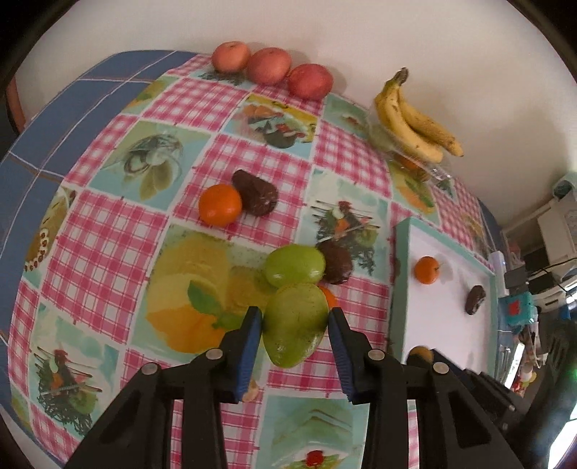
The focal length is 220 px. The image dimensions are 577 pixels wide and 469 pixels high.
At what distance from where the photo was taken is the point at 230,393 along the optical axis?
0.059 metres

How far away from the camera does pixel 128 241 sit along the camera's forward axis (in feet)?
0.527

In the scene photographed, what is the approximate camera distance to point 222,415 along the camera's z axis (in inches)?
5.51

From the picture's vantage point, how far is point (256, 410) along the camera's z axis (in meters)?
0.151

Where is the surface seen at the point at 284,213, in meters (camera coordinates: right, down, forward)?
(-0.008, -0.041, 0.225)

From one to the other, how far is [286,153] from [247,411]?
0.274 meters

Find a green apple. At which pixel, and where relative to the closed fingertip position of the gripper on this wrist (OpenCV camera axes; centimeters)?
[294,266], offset (0.2, -2.5, 4.4)

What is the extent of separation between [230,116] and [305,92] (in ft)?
0.486

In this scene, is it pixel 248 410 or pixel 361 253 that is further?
pixel 361 253

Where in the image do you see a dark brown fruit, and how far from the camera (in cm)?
(337, 261), 19.3 cm

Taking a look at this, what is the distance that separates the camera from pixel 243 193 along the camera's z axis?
0.643 ft

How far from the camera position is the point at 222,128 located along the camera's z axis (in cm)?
23.3

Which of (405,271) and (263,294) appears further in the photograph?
(405,271)

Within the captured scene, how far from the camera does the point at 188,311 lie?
163 mm

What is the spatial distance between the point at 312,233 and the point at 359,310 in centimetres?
9.3

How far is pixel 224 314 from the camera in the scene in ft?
0.567

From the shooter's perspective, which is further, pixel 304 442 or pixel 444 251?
pixel 444 251

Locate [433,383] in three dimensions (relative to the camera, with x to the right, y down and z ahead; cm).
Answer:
(4.7, 4.4, 5.4)

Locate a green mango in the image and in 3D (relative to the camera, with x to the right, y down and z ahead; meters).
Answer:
(295,323), at (0.002, 0.035, 0.109)

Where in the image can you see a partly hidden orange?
(327,295)

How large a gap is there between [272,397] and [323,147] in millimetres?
298
